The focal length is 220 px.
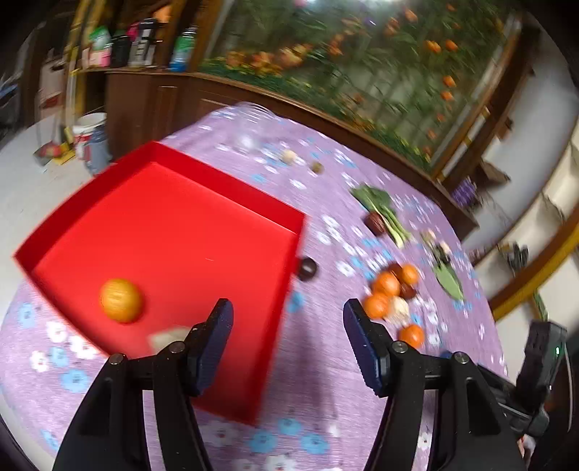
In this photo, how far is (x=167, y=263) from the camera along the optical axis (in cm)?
18.6

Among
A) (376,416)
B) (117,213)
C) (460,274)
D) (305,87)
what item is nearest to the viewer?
(376,416)

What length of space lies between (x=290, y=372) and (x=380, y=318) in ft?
0.46

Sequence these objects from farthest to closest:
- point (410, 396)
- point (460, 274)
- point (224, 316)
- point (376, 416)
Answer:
point (460, 274), point (376, 416), point (224, 316), point (410, 396)

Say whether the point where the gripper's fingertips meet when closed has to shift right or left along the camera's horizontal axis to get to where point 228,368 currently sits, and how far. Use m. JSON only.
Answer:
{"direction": "left", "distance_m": 0.047}

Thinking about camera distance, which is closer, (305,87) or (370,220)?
(370,220)

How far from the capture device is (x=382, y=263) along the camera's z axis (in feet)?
1.10

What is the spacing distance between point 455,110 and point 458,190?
0.61m

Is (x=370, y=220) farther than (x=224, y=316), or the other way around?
(x=370, y=220)

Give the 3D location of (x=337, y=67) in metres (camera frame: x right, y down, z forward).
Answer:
(0.290, -1.057, 0.997)

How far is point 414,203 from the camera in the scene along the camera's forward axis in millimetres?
642

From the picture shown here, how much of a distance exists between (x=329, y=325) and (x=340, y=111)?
136.4 centimetres

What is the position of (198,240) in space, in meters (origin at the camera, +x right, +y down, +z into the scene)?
(-0.095, -0.004, 0.219)

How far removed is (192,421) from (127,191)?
0.26 meters

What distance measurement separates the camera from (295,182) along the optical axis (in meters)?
0.40

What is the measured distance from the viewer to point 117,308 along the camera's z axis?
0.12m

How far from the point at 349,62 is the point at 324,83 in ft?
0.73

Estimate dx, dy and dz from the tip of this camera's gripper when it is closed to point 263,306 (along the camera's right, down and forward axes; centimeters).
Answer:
(-2.4, 2.4, 7.5)

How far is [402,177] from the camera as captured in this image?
1387mm

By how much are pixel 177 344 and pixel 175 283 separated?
0.12 meters

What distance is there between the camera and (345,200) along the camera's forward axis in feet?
1.41

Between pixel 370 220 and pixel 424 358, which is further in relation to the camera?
pixel 370 220

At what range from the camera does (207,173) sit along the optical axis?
0.26m

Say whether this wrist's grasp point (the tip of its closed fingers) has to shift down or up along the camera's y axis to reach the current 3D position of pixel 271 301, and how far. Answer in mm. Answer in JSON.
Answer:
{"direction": "down", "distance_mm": 22}

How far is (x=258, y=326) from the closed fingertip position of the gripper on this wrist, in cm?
7.6

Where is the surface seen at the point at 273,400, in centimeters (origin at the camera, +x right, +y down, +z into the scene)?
(-1.3, 12.7, 14.8)

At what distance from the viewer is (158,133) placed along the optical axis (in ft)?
3.89
